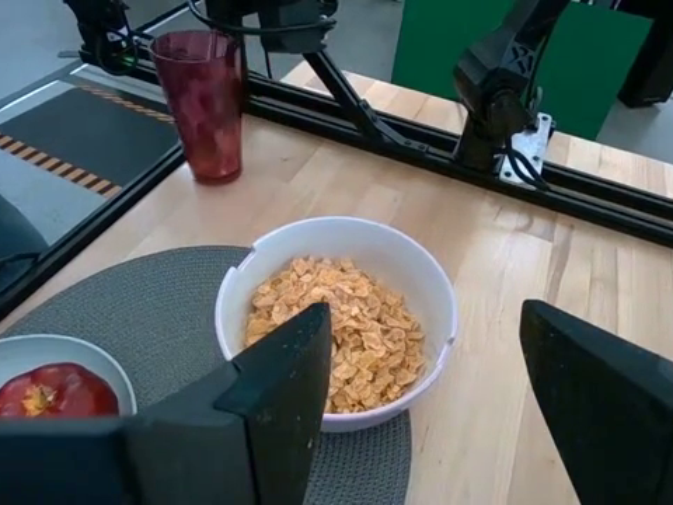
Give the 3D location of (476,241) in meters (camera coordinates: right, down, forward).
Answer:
(0.168, -0.013, 0.533)

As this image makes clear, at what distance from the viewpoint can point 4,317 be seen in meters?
0.45

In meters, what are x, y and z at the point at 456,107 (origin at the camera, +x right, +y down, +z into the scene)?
(0.200, -0.241, 0.739)

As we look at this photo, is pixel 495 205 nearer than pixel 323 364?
No

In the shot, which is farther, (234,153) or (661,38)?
(661,38)

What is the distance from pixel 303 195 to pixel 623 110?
265.7cm

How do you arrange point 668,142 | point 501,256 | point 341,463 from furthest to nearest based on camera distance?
point 668,142
point 501,256
point 341,463

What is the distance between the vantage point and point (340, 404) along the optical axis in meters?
0.34

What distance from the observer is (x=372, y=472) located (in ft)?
1.16

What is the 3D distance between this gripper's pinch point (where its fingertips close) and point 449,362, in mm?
340

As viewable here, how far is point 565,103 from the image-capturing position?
173.1cm

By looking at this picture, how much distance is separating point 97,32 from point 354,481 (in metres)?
0.72

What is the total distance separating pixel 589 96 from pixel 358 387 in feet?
5.92

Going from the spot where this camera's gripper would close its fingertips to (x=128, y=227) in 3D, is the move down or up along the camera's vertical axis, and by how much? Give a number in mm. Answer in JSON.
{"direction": "up", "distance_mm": 46}

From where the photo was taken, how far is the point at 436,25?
1.58 meters

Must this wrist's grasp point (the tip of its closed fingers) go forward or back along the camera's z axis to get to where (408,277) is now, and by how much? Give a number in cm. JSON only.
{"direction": "forward", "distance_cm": 29.8}

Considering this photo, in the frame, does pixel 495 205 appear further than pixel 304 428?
Yes

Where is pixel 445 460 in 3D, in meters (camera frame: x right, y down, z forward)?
(0.089, 0.170, 0.363)

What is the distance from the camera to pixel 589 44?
156.7 centimetres

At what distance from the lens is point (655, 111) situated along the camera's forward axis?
2.47m

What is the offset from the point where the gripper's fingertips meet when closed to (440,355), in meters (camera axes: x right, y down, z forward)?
(0.056, 0.057, 0.218)

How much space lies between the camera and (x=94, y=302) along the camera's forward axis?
46.1cm

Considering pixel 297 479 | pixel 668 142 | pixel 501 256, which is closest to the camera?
pixel 297 479

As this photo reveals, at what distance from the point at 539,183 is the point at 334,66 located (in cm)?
30.9

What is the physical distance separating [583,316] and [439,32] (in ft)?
4.63

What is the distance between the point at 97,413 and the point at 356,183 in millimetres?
392

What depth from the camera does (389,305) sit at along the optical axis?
0.40 m
